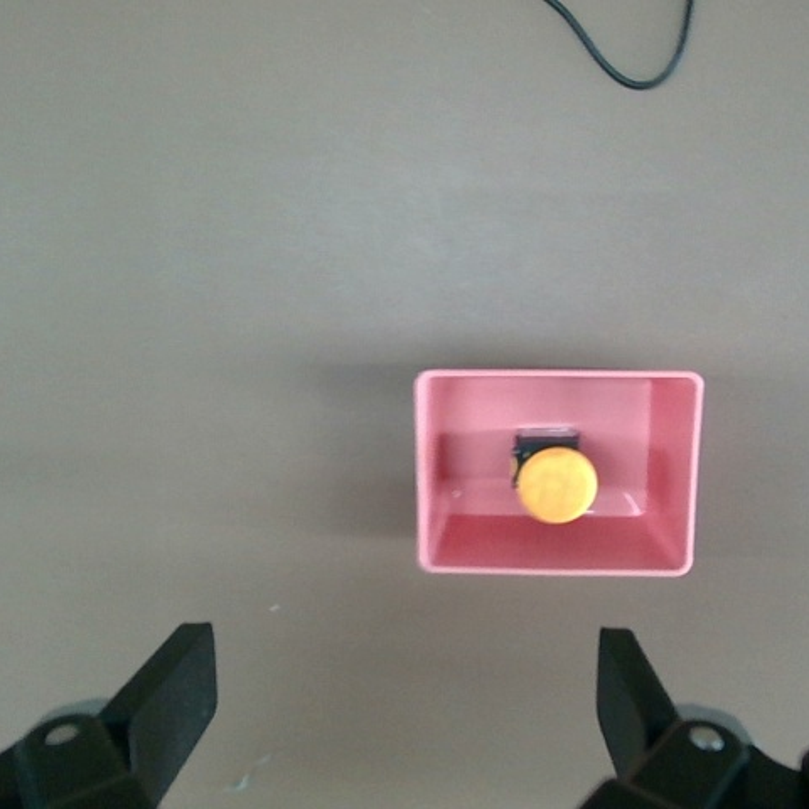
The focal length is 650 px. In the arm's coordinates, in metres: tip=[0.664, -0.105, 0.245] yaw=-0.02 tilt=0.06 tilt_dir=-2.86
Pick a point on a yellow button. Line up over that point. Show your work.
Yellow button: pixel (558, 479)
Spot straight below the gripper: (457, 450)
Offset right in the image ~ 0.054 m
Offset up in the image ~ 0.002 m
Image right, in the arm's axes = (cos(yaw), sin(yaw)) = (cos(-0.02), sin(-0.02)) = (1.000, -0.020)
Image up, in the arm's axes = (-sin(yaw), cos(yaw)) = (0.020, 1.000)
Move = offset right * image right + offset up * image up = 0.054 * (1.000, -0.020) + 0.002 * (0.020, 1.000) = (0.054, 0.001) m
Goal = tip + move = (0.664, -0.105) + (0.054, 0.001) = (0.718, -0.104) m
Distance to move = sqrt(0.054**2 + 0.001**2) = 0.054 m
Lined up before the move (within 0.02 m)? 0.054 >= 0.02, so no
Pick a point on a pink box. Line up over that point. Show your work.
Pink box: pixel (637, 420)
Spot straight below the gripper: (457, 450)
Offset right in the image ~ 0.111 m
Offset up in the image ~ 0.018 m
Image right, in the arm's axes = (cos(yaw), sin(yaw)) = (cos(-0.02), sin(-0.02)) = (1.000, -0.020)
Image up, in the arm's axes = (-sin(yaw), cos(yaw)) = (0.020, 1.000)
Move = offset right * image right + offset up * image up = 0.111 * (1.000, -0.020) + 0.018 * (0.020, 1.000) = (0.111, 0.016) m
Goal = tip + move = (0.664, -0.105) + (0.111, 0.016) = (0.775, -0.089) m
Distance to move = sqrt(0.111**2 + 0.016**2) = 0.112 m
Lined up before the move (within 0.02 m)? 0.112 >= 0.02, so no
